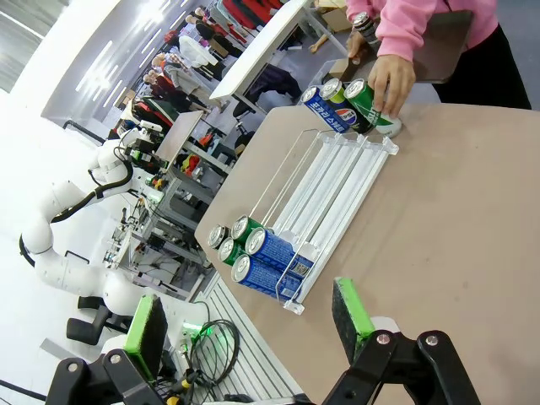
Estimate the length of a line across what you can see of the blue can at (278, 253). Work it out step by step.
Actual size ≈ 5.0 cm
Edges: (272, 265), (285, 241)
Size in the image = sqrt((285 - 272)^2 + (265 - 241)^2) = 27 px
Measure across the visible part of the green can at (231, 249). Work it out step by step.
Actual size ≈ 4.9 cm
Edges: (221, 260), (238, 243)
Size in the image = sqrt((238 - 221)^2 + (260 - 243)^2) = 24 px
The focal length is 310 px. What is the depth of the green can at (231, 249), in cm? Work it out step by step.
Depth = focal length * actual size / size in the image = 310 * 4.9 / 24 = 63.3 cm
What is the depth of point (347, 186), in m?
0.62
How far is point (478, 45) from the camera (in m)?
0.58
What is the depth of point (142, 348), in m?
0.10
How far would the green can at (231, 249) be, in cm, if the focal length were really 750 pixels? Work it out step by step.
Depth = focal length * actual size / size in the image = 750 * 4.9 / 24 = 153.1 cm
